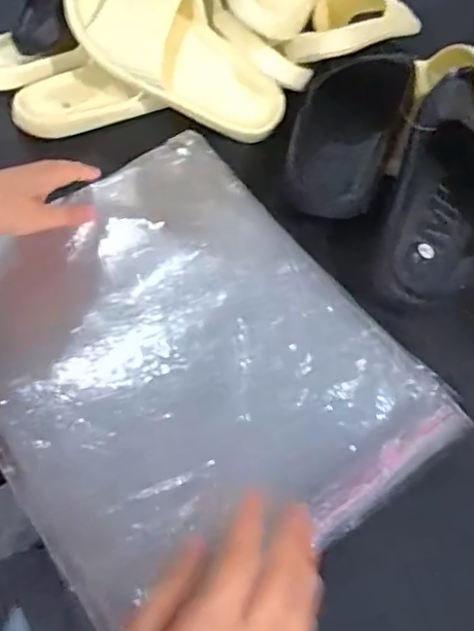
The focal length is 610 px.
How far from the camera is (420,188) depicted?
56.4 cm

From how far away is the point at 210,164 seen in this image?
1.964 feet

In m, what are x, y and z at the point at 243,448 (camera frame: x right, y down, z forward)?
(0.005, 0.100, 0.452)

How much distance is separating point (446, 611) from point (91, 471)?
0.912 feet

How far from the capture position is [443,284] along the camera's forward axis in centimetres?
55.1

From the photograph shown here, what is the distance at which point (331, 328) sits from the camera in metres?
0.515

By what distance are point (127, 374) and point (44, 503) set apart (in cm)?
11.4

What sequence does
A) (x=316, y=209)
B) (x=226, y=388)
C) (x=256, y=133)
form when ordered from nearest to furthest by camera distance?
(x=226, y=388) < (x=316, y=209) < (x=256, y=133)

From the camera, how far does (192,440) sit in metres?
0.456

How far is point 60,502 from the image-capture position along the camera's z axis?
431mm

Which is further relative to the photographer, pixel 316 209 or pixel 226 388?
pixel 316 209

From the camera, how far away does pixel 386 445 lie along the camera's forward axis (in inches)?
17.87

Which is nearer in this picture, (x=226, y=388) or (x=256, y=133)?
(x=226, y=388)

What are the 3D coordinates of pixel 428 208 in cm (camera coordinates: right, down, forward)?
(17.7, -9.9, 56.5)

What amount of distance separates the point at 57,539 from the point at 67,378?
123mm

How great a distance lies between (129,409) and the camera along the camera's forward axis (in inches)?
18.46

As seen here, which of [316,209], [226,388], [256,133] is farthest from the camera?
[256,133]

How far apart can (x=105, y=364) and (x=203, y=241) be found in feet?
0.503

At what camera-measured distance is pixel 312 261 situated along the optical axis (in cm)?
56.5

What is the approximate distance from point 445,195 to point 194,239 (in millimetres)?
238

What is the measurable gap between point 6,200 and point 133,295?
0.128m

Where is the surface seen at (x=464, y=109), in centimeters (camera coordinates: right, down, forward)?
(21.4, -19.4, 57.6)
